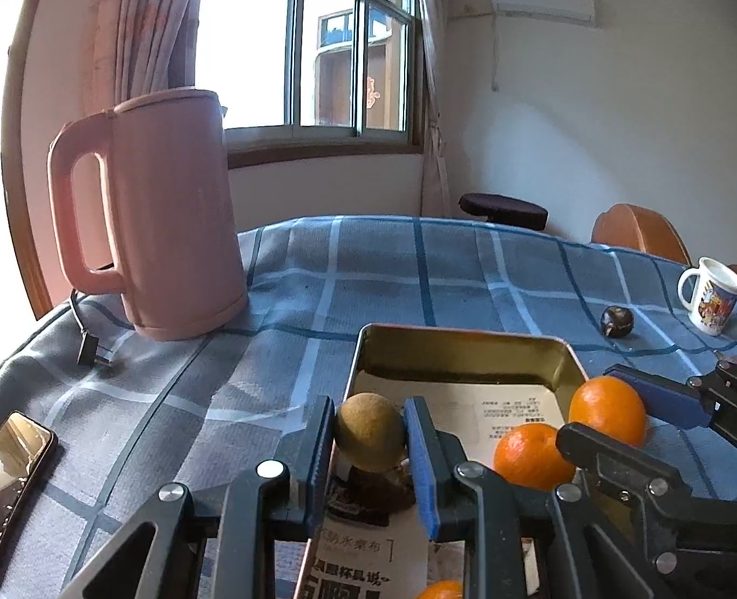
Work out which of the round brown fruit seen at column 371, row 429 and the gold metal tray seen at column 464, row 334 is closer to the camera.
The closer one is the round brown fruit.
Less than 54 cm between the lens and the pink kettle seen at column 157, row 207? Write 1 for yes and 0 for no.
1
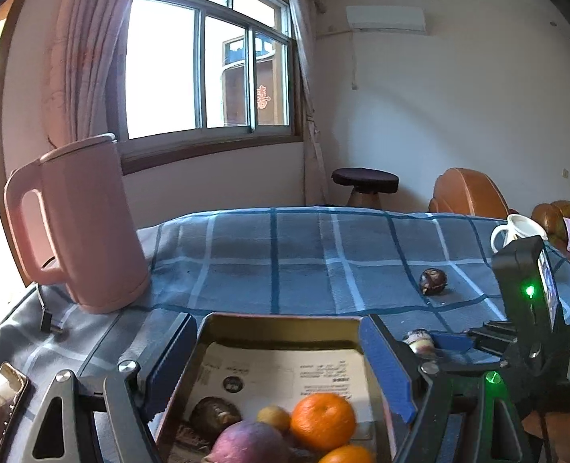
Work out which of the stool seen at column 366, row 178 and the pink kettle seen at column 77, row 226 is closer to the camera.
The closer one is the pink kettle.
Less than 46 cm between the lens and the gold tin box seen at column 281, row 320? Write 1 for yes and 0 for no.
1
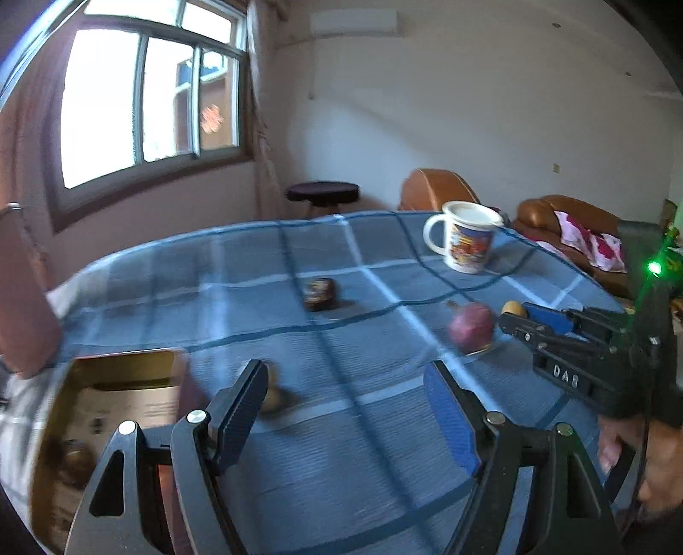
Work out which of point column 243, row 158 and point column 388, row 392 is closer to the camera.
The closer one is point column 388, row 392.
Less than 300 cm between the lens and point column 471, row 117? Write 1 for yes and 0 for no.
1
